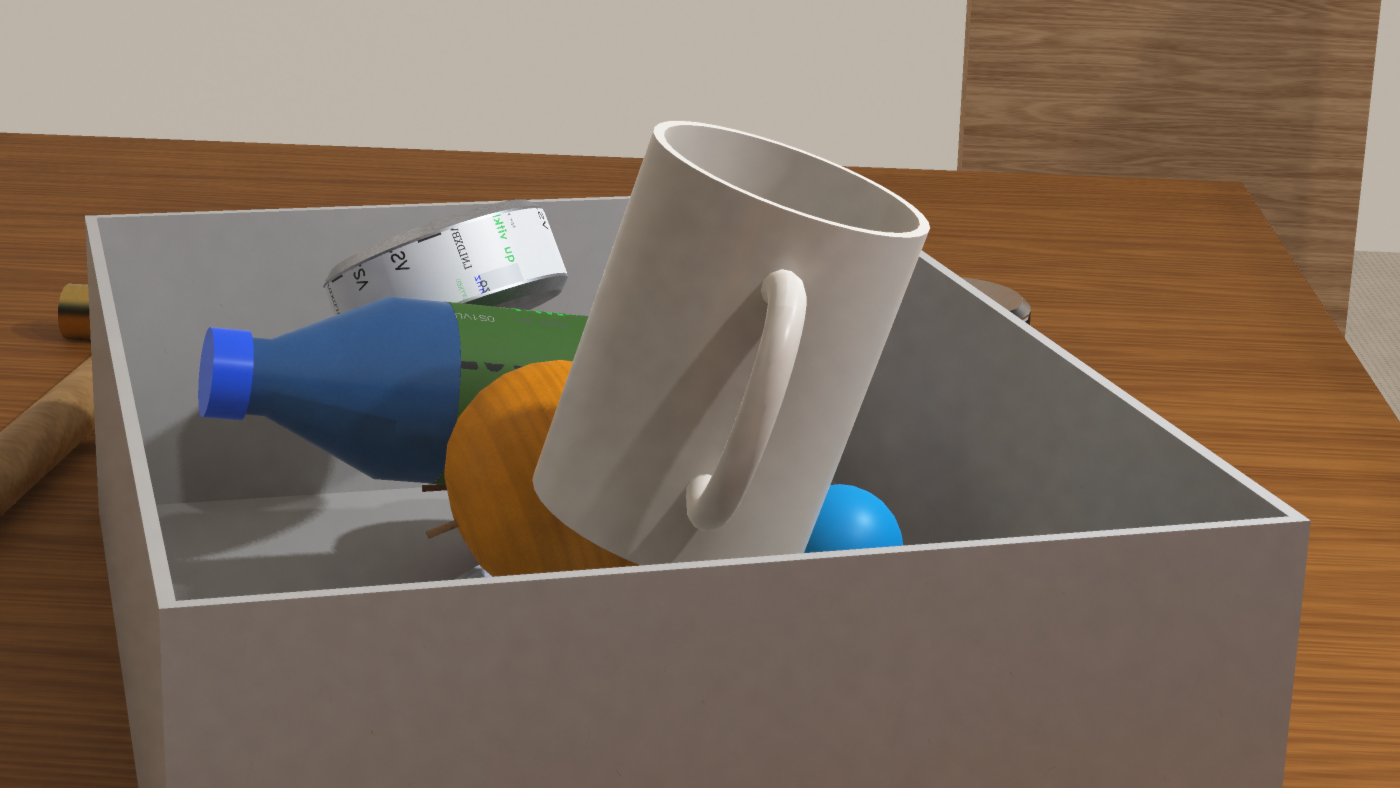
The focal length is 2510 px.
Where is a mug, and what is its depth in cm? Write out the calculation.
Pixel: (703, 337)
Edge pixels: (590, 311), (860, 406)
Apparent span = √((860 − 590)² + (406 − 311)²) = 286 px
True span ≈ 8.0 cm
Distance = focal length × true span / apparent span = 2510 × 8.0 / 286 = 70.2 cm
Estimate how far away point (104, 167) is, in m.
1.581
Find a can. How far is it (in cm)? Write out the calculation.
Pixel: (458, 262)
Edge pixels: (330, 305), (555, 244)
Apparent span = √((555 − 330)² + (305 − 244)²) = 233 px
True span ≈ 8.3 cm
Distance = focal length × true span / apparent span = 2510 × 8.3 / 233 = 89.4 cm
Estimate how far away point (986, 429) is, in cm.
87.3
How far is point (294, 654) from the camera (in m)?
0.599
